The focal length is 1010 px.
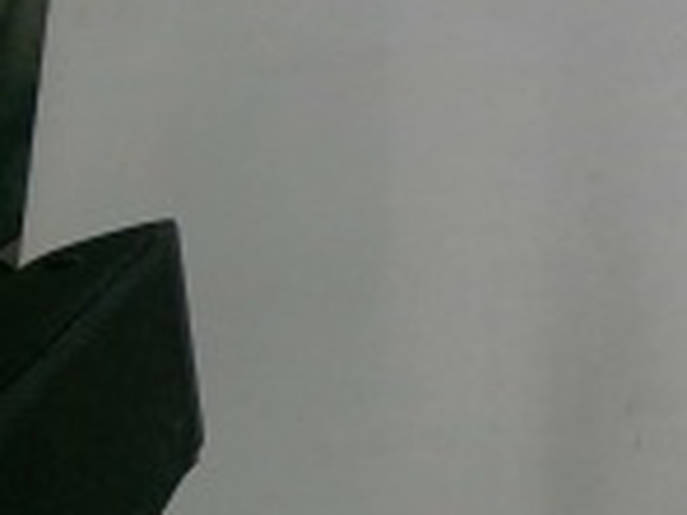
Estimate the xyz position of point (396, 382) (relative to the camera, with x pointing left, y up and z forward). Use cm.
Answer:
(-1.3, -2.9, 23.7)

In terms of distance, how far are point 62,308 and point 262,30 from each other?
0.200 m

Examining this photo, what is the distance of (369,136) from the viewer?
0.257 m

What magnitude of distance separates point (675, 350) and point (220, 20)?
0.144 m

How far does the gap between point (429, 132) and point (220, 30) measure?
0.062 meters

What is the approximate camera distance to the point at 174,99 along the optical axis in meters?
0.269

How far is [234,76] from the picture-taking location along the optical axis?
0.268 m

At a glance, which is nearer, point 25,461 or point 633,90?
point 25,461

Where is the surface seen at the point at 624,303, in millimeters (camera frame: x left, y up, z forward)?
(-66, -11, 232)

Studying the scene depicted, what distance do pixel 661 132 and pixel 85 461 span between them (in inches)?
7.69

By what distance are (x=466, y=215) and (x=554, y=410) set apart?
52mm

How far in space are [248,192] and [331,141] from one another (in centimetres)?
2.4

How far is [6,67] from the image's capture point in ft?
1.453

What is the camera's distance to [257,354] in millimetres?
245

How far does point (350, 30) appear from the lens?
0.266 metres

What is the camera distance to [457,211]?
0.246 m

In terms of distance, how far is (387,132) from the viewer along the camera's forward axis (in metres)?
0.256

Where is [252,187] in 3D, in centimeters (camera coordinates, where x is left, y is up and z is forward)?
(2.1, 1.7, 25.8)

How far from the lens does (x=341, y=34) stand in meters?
0.266
